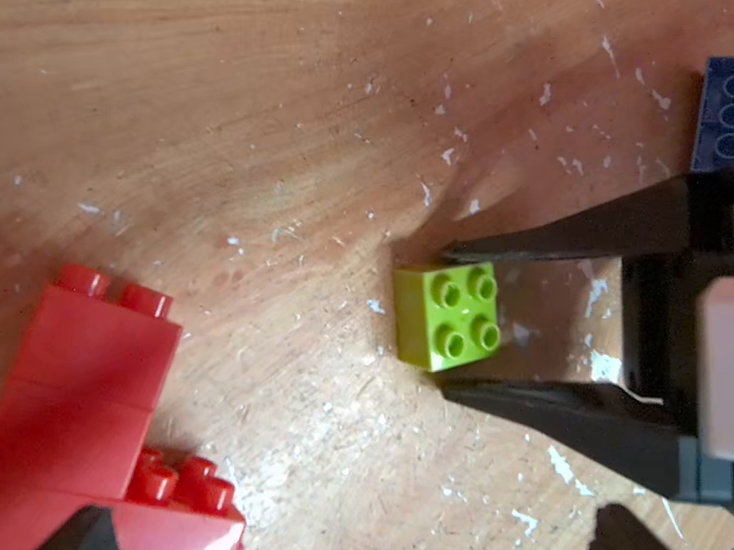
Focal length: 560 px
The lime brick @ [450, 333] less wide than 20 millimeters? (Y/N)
N
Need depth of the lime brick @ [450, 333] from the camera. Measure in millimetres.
I'd say 192 millimeters.
